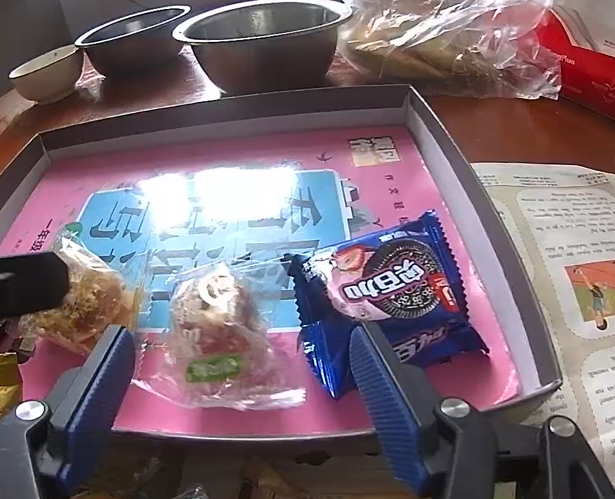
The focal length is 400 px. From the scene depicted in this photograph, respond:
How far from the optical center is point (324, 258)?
15.9 cm

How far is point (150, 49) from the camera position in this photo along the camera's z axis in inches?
16.35

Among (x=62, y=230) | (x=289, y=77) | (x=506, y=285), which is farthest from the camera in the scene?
(x=289, y=77)

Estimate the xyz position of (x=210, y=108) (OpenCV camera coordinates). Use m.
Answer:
(-0.068, -0.101, 0.266)

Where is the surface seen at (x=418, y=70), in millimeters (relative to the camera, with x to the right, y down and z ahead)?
(106, -160, 326)

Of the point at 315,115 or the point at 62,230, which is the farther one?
the point at 315,115

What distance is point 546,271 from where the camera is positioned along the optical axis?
0.612 feet

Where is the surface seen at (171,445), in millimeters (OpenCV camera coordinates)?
(-40, 62, 108)

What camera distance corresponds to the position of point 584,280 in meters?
0.179

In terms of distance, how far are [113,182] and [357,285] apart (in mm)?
195

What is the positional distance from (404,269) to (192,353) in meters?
0.085

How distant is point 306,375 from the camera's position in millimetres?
149

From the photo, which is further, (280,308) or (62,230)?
(62,230)

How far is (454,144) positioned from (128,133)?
0.757 ft

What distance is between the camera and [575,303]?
0.560 feet

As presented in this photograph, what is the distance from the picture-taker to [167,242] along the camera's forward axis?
20.5 cm

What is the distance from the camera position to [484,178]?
241 millimetres

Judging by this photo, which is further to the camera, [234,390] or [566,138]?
[566,138]

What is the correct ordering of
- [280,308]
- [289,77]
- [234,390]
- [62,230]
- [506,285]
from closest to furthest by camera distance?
1. [234,390]
2. [506,285]
3. [280,308]
4. [62,230]
5. [289,77]

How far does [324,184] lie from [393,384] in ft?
0.530

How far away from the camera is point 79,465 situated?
0.060 metres

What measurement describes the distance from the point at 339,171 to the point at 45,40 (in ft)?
4.007
